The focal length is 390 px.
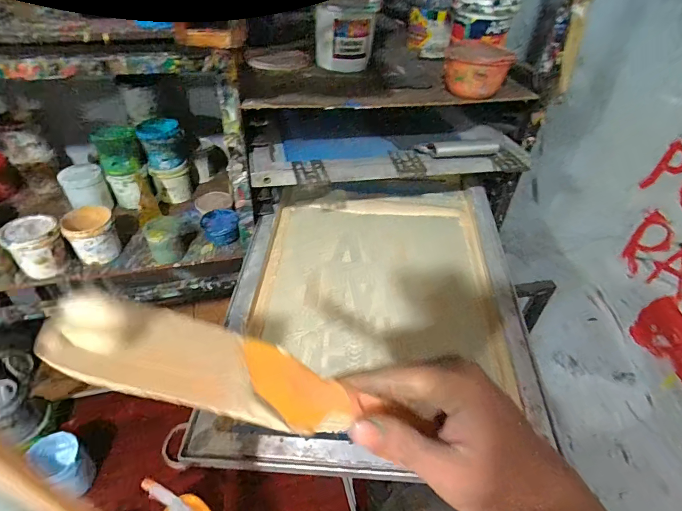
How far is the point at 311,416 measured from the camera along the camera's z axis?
0.185 m

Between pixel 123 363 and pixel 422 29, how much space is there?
875 millimetres

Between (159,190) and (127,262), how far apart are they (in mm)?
309

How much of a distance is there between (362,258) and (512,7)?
510 millimetres

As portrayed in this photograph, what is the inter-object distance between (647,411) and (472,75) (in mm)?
852

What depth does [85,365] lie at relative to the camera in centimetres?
13.4

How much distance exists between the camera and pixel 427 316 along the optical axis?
641 mm

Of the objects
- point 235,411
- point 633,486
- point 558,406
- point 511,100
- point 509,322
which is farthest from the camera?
point 558,406

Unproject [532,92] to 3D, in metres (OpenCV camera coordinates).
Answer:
(0.354, -0.302, 0.720)

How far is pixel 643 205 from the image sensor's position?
2.724 ft

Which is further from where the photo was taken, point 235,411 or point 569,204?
point 569,204

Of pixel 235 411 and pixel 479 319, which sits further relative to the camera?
pixel 479 319

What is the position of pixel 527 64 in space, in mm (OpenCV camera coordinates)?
(335, -345, 700)

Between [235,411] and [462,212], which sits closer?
[235,411]

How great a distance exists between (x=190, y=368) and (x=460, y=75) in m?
0.660

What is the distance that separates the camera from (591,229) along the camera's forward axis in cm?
97.0

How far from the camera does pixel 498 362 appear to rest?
56.0 cm

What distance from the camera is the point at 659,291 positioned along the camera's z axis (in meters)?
0.832

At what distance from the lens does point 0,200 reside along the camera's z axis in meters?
1.296

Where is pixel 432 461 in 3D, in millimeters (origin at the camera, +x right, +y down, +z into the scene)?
(48, 108, 204)

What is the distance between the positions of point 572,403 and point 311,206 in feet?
3.122

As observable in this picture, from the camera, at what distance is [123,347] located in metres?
0.148

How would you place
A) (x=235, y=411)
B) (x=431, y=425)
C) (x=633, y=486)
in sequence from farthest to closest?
1. (x=633, y=486)
2. (x=431, y=425)
3. (x=235, y=411)
